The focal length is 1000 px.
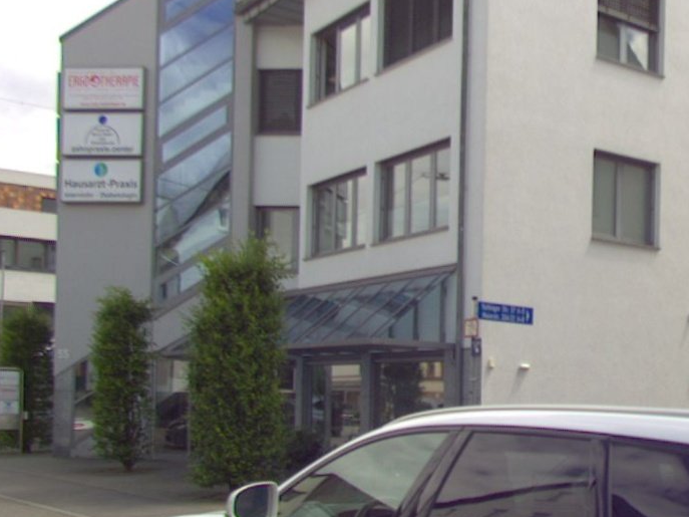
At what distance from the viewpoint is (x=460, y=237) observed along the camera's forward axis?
1680 cm

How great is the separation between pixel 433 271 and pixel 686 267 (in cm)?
503

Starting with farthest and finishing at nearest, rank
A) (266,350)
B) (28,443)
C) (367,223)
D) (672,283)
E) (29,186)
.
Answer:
(29,186)
(28,443)
(367,223)
(672,283)
(266,350)

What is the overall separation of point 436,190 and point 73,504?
8912 millimetres

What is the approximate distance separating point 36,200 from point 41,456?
41303 mm

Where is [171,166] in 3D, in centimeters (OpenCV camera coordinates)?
(-388, -206, 2580)

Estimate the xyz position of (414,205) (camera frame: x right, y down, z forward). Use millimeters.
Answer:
(1353, -970, 19048)

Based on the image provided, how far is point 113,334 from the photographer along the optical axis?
21997mm

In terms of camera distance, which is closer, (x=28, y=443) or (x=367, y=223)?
(x=367, y=223)

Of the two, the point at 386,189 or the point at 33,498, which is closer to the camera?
the point at 33,498

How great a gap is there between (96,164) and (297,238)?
5.01 metres

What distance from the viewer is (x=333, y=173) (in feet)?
70.9

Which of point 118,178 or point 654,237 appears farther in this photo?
point 118,178

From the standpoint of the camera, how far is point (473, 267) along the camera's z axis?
16.6 meters

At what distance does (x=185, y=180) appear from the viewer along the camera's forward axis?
3079cm

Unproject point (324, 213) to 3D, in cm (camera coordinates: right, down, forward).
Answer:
(-33, -94, 2280)

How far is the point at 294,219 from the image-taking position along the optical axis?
27059mm

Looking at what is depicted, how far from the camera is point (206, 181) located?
25.6m

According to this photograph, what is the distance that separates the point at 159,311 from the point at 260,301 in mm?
9173

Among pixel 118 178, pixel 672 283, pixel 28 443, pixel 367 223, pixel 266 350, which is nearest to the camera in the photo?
pixel 266 350

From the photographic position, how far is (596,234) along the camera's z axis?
700 inches

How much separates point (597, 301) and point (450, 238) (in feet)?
9.32

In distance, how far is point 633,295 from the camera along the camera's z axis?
17864 millimetres
